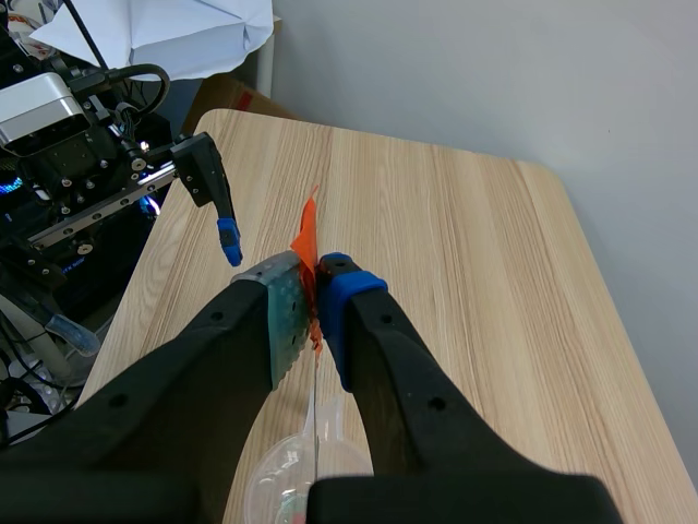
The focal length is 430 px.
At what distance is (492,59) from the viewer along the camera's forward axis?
0.696m

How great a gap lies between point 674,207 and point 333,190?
522mm

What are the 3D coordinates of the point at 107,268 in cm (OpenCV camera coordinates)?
(-67.3, 2.3, 114.8)

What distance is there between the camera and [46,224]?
29.0cm

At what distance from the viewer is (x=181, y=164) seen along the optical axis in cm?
28.6

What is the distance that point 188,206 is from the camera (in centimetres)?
53.8

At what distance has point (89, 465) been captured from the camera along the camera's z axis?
5.1 cm

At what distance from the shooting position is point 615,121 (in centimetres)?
63.4

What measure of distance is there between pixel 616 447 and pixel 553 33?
1.845 ft

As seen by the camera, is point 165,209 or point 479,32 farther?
point 479,32

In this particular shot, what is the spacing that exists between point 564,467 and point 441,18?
26.78 inches

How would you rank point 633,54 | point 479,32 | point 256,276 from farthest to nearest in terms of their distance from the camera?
point 479,32, point 633,54, point 256,276

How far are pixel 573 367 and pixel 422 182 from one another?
0.326 metres

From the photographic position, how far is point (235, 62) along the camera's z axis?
2.447ft

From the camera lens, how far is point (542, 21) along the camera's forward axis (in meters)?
0.624

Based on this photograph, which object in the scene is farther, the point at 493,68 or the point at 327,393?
the point at 493,68

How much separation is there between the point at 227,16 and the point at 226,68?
0.090 meters

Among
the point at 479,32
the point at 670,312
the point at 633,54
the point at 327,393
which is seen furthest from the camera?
the point at 670,312

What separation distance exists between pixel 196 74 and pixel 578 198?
67.8 cm

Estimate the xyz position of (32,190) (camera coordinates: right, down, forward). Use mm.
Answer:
(-215, -46, 280)

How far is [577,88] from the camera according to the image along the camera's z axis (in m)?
0.644

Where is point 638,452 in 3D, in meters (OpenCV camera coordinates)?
(0.295, 0.201, 0.439)

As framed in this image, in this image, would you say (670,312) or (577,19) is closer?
(577,19)
